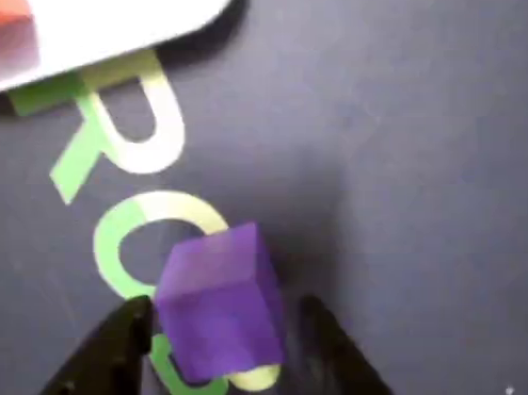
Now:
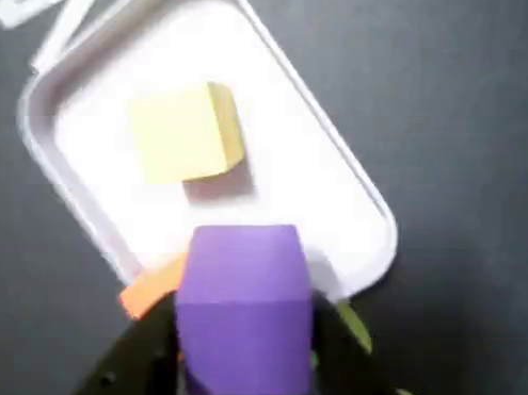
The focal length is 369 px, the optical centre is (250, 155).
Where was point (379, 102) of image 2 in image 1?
out of view
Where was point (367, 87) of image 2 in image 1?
out of view
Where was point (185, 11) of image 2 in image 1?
out of view
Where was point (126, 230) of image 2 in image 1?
out of view
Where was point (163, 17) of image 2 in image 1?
out of view
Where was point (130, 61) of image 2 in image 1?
out of view
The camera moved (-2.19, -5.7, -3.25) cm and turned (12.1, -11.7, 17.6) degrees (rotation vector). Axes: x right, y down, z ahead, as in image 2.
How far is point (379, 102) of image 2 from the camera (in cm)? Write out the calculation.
Match in image 1: out of view, so can't triangulate
Estimated depth: about 11.7 cm
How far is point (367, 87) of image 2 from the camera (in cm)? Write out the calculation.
Match in image 1: out of view, so can't triangulate
Estimated depth: about 11.7 cm
